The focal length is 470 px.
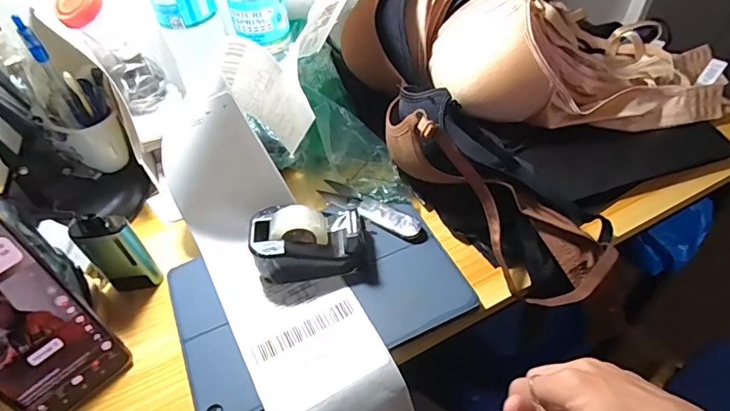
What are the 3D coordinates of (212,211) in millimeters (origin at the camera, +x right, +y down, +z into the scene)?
(-143, 6, 440)

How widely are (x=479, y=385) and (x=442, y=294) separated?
24.0cm

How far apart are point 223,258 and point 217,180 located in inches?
2.86

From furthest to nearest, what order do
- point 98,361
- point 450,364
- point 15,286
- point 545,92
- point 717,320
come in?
1. point 717,320
2. point 450,364
3. point 545,92
4. point 98,361
5. point 15,286

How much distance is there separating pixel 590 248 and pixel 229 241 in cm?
33.4

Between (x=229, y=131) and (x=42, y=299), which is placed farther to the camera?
(x=229, y=131)

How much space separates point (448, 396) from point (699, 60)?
0.512m

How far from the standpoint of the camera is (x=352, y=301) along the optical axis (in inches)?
15.81

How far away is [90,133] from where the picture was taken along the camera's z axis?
1.505 feet

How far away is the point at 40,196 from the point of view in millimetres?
473

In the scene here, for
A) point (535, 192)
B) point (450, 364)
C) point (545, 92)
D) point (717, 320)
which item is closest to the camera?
point (535, 192)

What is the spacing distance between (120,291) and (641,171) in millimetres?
528

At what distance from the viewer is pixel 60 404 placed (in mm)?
358

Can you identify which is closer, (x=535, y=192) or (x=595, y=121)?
(x=535, y=192)

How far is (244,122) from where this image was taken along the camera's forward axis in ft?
1.301

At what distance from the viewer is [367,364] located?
14.47 inches

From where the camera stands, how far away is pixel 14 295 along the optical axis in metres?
0.317

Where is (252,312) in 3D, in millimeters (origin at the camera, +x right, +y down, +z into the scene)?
(-96, 91, 400)

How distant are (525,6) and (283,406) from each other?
0.412 meters

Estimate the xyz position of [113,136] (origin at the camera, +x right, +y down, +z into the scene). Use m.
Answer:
(-0.253, -0.069, 0.472)

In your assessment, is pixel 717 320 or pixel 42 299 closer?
pixel 42 299

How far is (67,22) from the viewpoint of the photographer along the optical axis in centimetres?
41.9

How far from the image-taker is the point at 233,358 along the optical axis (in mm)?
376
